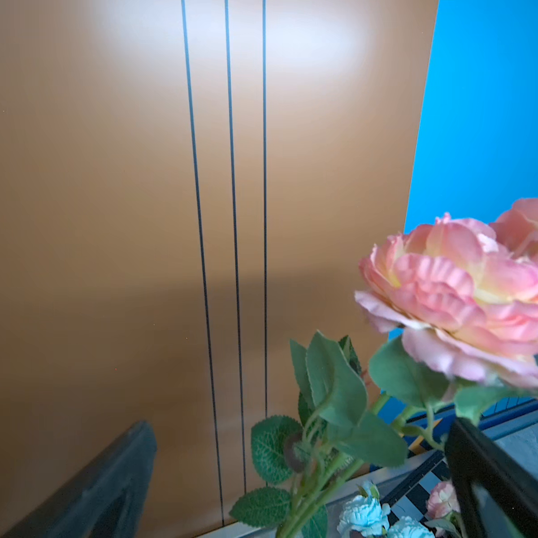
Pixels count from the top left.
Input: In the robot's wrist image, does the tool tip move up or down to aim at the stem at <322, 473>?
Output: down
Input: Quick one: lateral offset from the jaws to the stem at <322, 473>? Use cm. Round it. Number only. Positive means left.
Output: -1
